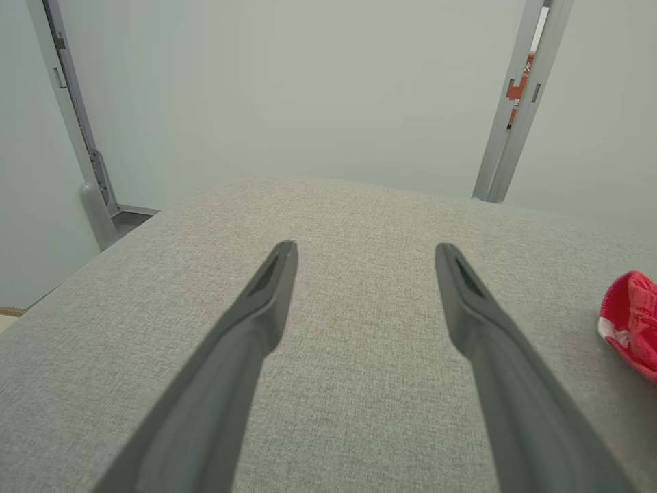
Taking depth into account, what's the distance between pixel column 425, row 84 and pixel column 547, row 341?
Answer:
Best guess: 58.3 centimetres.
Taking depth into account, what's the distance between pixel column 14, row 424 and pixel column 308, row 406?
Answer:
Best guess: 17.4 centimetres.
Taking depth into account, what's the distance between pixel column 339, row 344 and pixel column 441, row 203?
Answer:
Best guess: 27.7 centimetres.
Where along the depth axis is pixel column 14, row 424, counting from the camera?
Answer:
20.3 centimetres.
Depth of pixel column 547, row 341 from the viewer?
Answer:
About 24.1 centimetres.
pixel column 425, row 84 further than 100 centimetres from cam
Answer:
No.
